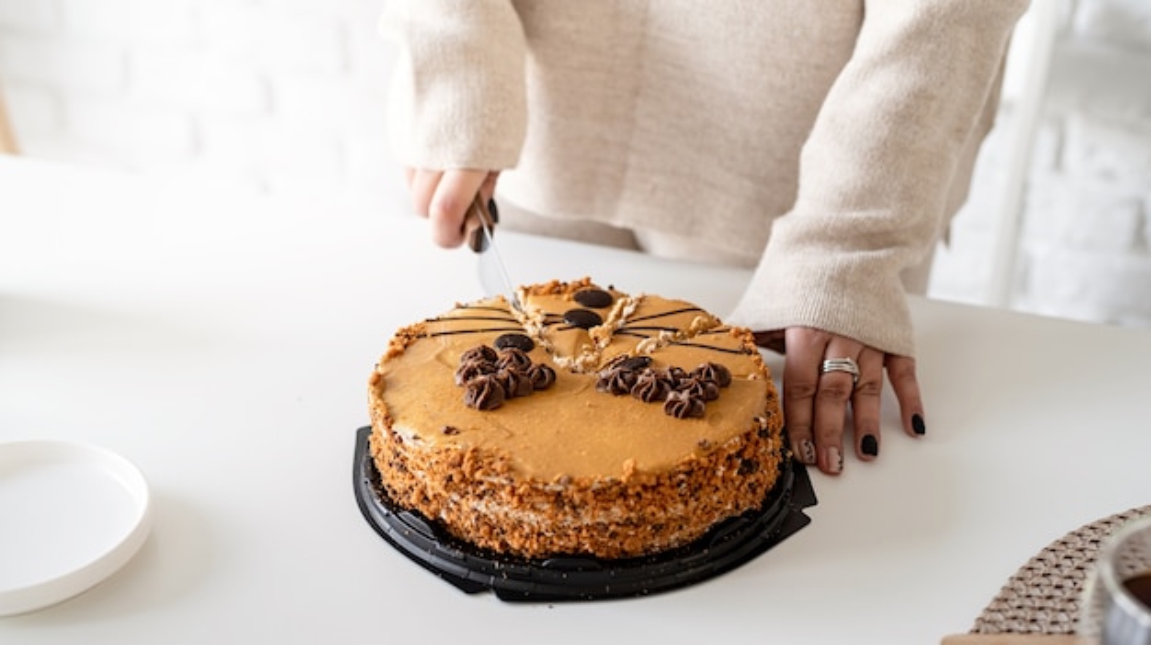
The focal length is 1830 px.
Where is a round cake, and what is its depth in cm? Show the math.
Position in the image: (574, 421)
Edge pixels: (372, 418), (780, 425)
Size in the image = √((780 - 372)² + (425 - 418)²) = 408 px
Physical size ≈ 23.5 cm
Distance = focal length · physical size / size in the image = 1830 · 23.5 / 408 = 105.4 cm
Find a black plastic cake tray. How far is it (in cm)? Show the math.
Position in the image: (581, 570)
Edge pixels: (368, 522), (809, 522)
Size in the image = 809 - 368 = 441 px
Physical size ≈ 24.9 cm
Distance = focal length · physical size / size in the image = 1830 · 24.9 / 441 = 103.3 cm
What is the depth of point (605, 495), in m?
1.005
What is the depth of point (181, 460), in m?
1.134
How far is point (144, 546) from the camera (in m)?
1.058
